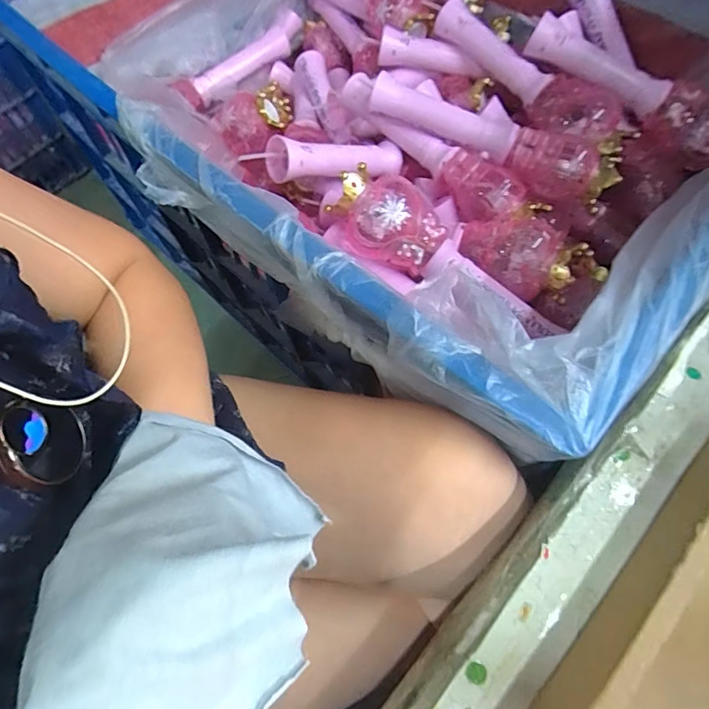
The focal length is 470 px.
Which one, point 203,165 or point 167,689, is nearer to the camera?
point 167,689

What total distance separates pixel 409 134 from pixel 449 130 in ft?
0.169

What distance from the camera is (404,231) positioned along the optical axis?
50.5 cm

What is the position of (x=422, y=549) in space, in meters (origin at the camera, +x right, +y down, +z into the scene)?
(0.046, 0.130, 0.316)

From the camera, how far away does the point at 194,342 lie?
0.327 metres

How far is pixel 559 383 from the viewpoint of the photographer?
0.894 ft

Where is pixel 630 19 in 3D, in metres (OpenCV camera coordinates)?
(0.334, -0.406, 0.572)

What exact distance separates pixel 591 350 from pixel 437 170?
381 millimetres

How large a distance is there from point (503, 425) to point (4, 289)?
27.1 centimetres

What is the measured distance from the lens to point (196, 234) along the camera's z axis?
568mm

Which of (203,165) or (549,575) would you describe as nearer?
(549,575)

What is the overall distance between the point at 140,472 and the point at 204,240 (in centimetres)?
39.2

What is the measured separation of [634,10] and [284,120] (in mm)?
460

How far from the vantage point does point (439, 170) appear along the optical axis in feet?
1.932

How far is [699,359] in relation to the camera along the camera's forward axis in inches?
12.89

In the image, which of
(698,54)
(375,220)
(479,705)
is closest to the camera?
(479,705)

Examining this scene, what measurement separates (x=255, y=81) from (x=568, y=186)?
0.563 metres

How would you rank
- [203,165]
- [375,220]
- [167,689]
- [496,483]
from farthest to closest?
[375,220], [203,165], [496,483], [167,689]

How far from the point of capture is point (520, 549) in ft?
0.930

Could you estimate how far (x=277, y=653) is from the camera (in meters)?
0.182

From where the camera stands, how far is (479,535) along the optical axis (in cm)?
31.6

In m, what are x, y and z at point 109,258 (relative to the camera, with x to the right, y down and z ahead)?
(-0.158, -0.062, 0.304)

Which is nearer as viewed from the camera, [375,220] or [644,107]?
[375,220]
